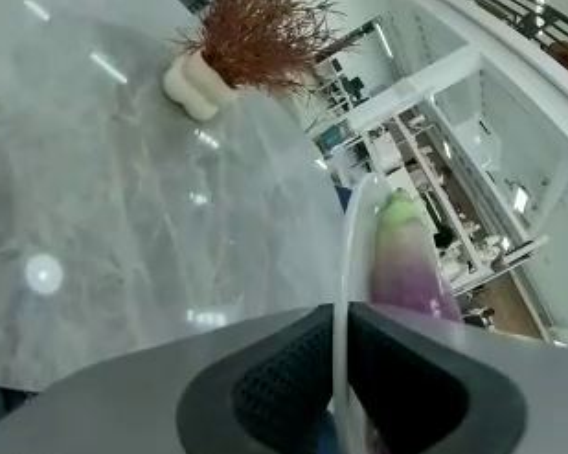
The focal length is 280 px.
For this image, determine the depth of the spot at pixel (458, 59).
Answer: Its depth is about 235.1cm.
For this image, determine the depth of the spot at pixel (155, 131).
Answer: Its depth is about 33.5cm.
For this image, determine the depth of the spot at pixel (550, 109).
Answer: Its depth is about 166.9cm.
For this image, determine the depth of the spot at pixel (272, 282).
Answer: Its depth is about 42.1cm.
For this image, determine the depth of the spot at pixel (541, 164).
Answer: Its depth is about 257.0cm.
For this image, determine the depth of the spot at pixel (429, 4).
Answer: Its depth is about 280.4cm.
